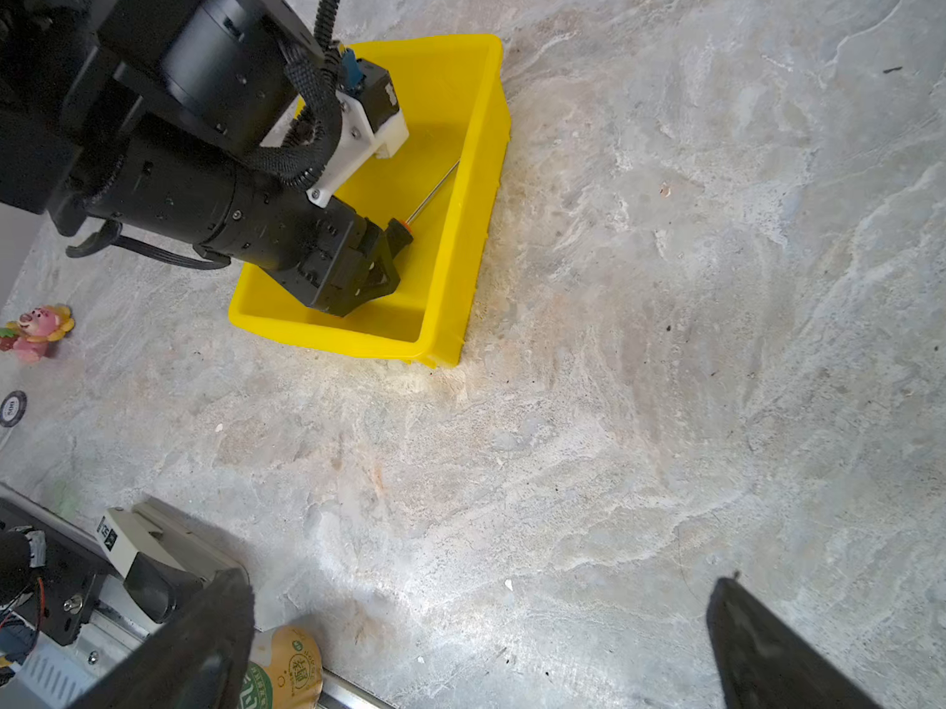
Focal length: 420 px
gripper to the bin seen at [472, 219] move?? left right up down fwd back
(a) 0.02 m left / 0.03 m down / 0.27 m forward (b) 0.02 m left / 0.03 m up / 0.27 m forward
b
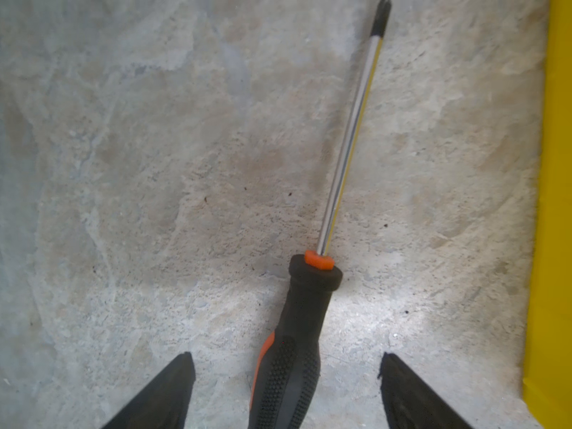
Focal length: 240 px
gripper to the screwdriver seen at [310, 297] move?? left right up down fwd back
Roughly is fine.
0.01 m right / 0.01 m up / 0.02 m forward
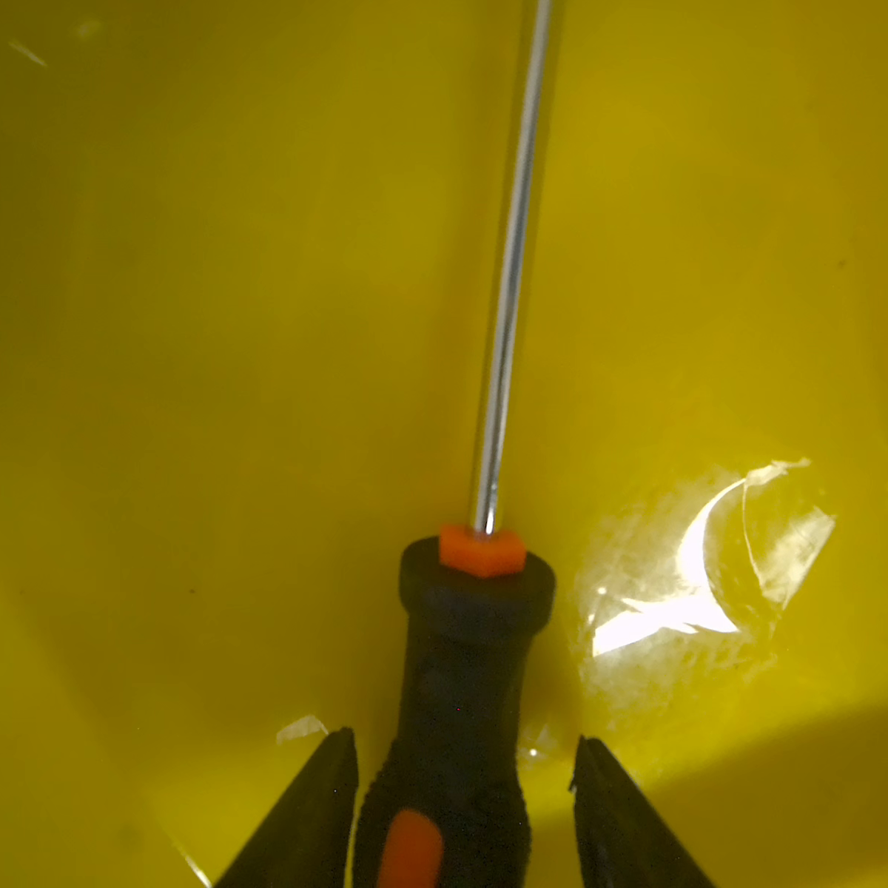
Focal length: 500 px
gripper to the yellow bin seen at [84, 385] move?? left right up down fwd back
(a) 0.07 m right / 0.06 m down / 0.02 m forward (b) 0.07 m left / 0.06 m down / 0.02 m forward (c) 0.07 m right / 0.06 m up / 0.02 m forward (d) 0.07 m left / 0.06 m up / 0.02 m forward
d
